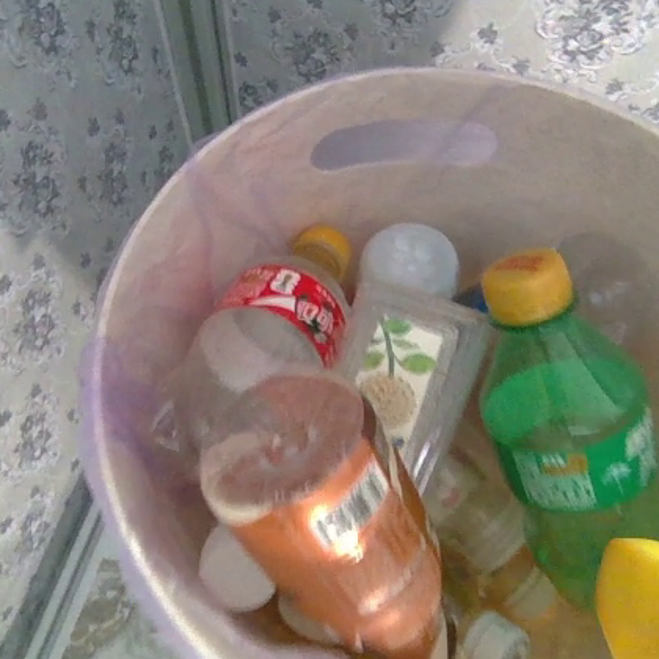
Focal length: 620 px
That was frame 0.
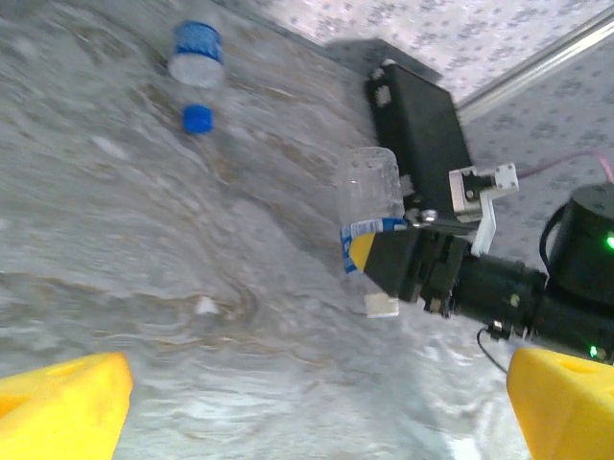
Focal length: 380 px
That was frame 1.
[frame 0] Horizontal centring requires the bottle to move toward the left.
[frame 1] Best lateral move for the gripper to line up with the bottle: left.
